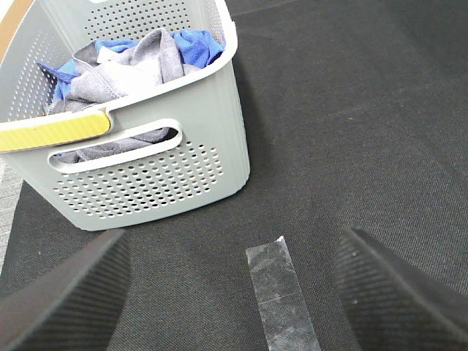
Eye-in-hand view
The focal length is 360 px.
For the TCP to aim directly at the towel at <140, 69>, the required in-plane correction is 0.109 metres left and 0.017 metres up.
Relative to the end effector, the basket at <183, 168> falls on the left.
